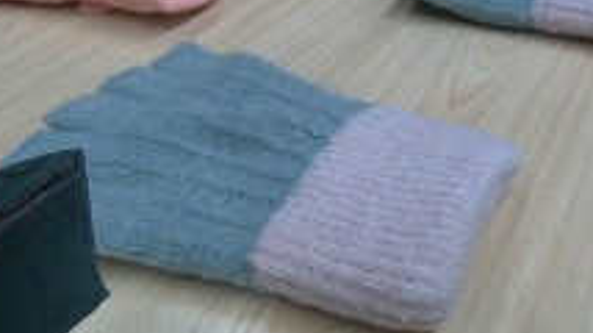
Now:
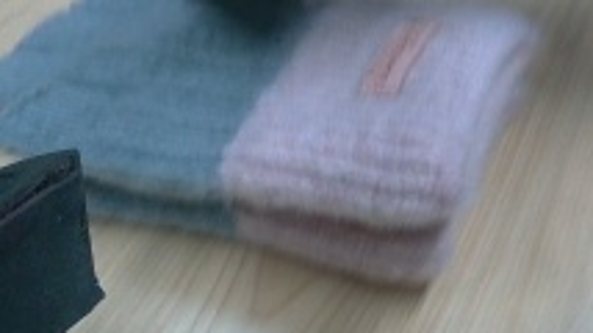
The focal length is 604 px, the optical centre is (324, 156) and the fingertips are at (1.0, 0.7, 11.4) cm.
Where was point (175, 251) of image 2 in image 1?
[195, 299]
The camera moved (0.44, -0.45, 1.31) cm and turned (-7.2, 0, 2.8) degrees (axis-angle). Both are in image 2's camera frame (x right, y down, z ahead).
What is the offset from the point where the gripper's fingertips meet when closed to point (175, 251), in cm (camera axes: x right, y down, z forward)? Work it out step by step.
Match in image 1: (195, 299)
Lens distortion: small
Corrected for the turn = (195, 299) rotated by (7.2, 0, -2.8) degrees = (203, 227)
Shift in x = 203 - 175 = 28 px
Pixels from centre = 203 - 324 = -121 px
Depth = (focal length * move right - pixels from centre * move ahead) / shift = (604 * 0.44 - (-121) * 1.31) / 28 = (265.76 - (-158.51)) / 28 = 424.27 / 28 = 15.2 cm
Right of the camera = (x - centre x) * depth / focal length = (175 - 324) * 15.2 / 604 = -3.7 cm
Down from the camera = (y - centre y) * depth / focal length = (251 - 156) * 15.2 / 604 = 2.4 cm
From the fingertips = (right, down, depth) - fingertips = (-3.7, 2.4, 15.2) - (1.0, 0.7, 11.4) = (-4.7, 1.7, 3.8) cm
Between the fingers? no
